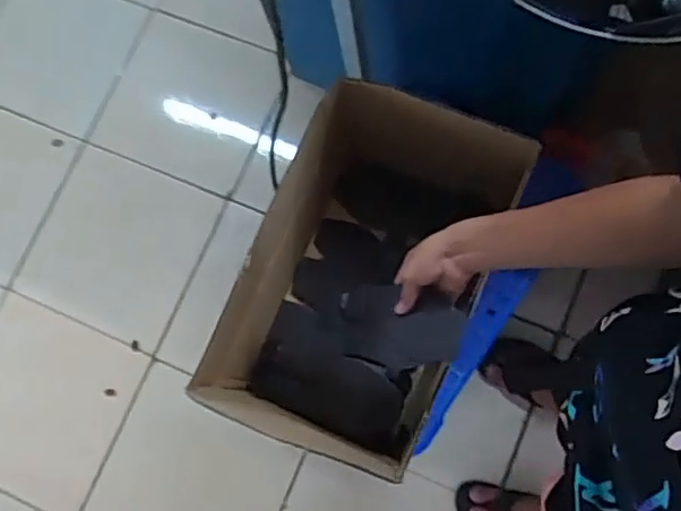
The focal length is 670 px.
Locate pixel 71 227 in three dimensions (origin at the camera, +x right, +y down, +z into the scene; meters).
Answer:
(-0.601, -0.062, 1.499)

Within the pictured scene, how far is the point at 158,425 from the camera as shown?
4.773ft

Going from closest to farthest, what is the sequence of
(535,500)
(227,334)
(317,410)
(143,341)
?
(227,334)
(317,410)
(535,500)
(143,341)

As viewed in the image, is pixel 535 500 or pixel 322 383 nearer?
pixel 322 383

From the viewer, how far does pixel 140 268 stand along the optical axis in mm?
1496

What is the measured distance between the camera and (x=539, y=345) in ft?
4.651

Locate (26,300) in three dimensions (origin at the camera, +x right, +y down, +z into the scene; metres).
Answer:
(-0.709, 0.101, 1.514)

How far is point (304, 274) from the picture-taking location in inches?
43.60

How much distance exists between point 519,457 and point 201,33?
4.110 feet

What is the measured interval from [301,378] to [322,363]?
0.041 meters

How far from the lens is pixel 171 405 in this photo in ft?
4.793

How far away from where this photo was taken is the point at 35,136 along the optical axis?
5.527 ft

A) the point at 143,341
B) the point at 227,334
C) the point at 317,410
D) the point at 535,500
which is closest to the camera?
the point at 227,334

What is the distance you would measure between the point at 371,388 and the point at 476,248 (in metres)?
0.427

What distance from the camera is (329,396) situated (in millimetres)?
1055

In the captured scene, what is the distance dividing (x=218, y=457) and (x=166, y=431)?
0.425 feet

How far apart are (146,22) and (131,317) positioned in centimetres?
79.7

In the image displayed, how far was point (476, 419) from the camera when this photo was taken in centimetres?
142.0

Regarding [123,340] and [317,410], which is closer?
[317,410]

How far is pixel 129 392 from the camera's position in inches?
58.36

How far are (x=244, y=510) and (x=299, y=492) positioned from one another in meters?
0.123

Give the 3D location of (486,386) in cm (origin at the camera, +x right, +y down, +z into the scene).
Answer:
(31.3, 27.9, 143.3)

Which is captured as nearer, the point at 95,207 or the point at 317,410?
the point at 317,410
